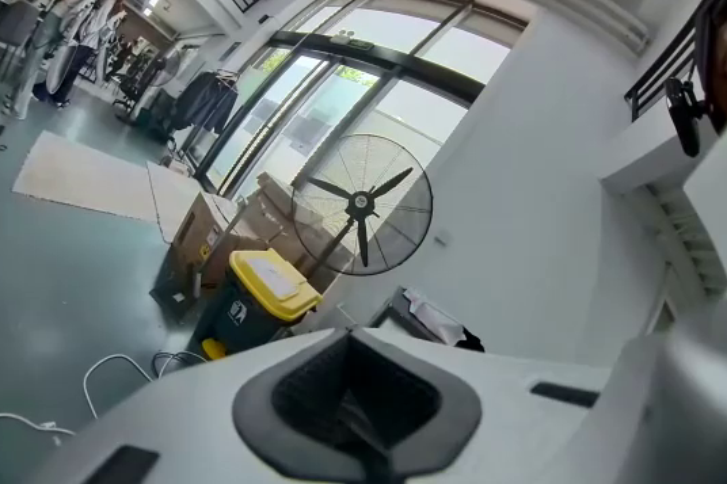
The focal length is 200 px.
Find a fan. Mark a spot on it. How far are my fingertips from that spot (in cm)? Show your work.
Where the fingertips would meet: pixel (362, 326), depth ≈ 11.0 cm
Fan: pixel (360, 209), depth ≈ 109.0 cm
Ahead = object depth − fingertip depth = 109.0 − 11.0 = 98.0 cm
Right of the fingertips ≈ 5.4 cm
Down from the fingertips ≈ -17.8 cm
Distance = √(ahead² + right² + down²) = √(98.0² + 5.4² + (-17.8)²) = 99.7 cm
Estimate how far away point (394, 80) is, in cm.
193.3
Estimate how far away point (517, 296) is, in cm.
106.7
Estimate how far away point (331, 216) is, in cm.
124.1
